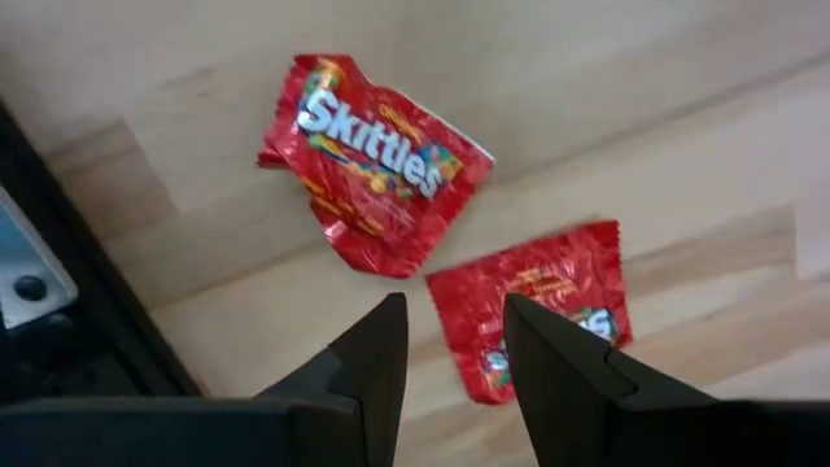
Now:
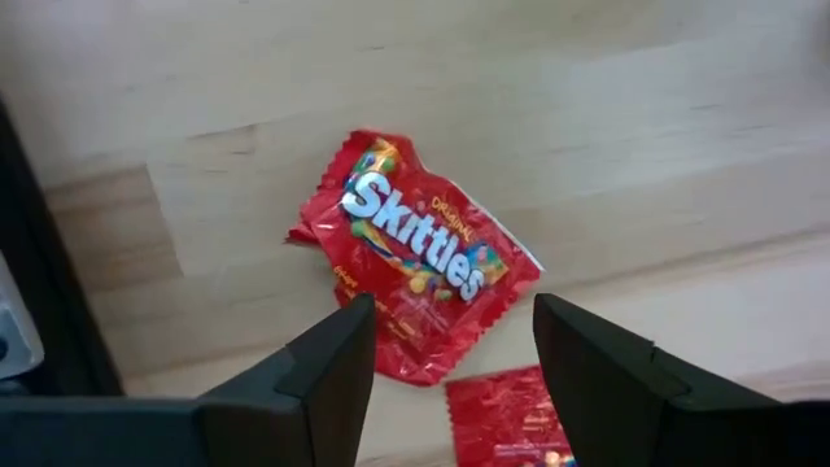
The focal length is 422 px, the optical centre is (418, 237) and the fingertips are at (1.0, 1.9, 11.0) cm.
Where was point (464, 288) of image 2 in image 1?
[423, 186]
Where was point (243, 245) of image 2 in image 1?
[223, 177]
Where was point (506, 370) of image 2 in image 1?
[477, 257]
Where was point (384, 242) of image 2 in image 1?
[340, 150]
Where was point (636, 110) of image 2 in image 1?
out of view
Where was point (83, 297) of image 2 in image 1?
[101, 247]
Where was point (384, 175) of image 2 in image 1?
[331, 91]
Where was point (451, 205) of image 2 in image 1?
[400, 112]
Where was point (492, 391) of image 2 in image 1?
[468, 278]
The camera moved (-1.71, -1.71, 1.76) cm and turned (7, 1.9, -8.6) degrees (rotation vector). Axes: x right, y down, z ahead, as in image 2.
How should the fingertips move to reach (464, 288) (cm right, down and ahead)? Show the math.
Match in image 1: (423, 186)
Lens distortion: small
With the camera's turn undone = (423, 186) rotated by (-7, -1.9, 8.6) degrees = (413, 238)
Parallax in x = 413 - 464 = -51 px
Pixels from centre = 413 - 418 = -5 px
Depth = (focal length * move right - pixels from centre * move ahead) / parallax = (422 * (-1.71) - (-5) * 1.76) / (-51) = (-721.62 - (-8.8)) / (-51) = -712.82 / (-51) = 14.0 cm
Right of the camera = (x - centre x) * depth / focal length = (464 - 418) * 14.0 / 422 = 1.5 cm
Down from the camera = (y - centre y) * depth / focal length = (288 - 237) * 14.0 / 422 = 1.7 cm
Offset = (right, down, depth) - fingertips = (1.5, 1.7, 14.0) - (1.0, 1.9, 11.0) = (0.5, -0.2, 3.0) cm
Is that point where the fingertips would close? no
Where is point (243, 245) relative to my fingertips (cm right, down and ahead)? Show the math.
Match in image 1: (223, 177)
Lens distortion: small
With the camera's turn undone = (223, 177) rotated by (-7, -1.9, 8.6) degrees = (216, 199)
Parallax in y = 199 - 245 = -46 px
Pixels from centre = 199 - 237 = -38 px
Depth = (focal length * move down - pixels from centre * move ahead) / parallax = (422 * (-1.71) - (-38) * 1.76) / (-46) = (-721.62 - (-66.88)) / (-46) = -654.74 / (-46) = 14.2 cm
Right of the camera = (x - centre x) * depth / focal length = (243 - 418) * 14.2 / 422 = -5.9 cm
Down from the camera = (y - centre y) * depth / focal length = (245 - 237) * 14.2 / 422 = 0.3 cm
Offset = (right, down, depth) - fingertips = (-5.9, 0.3, 14.2) - (1.0, 1.9, 11.0) = (-6.9, -1.6, 3.2) cm
Is that point where the fingertips would close? no
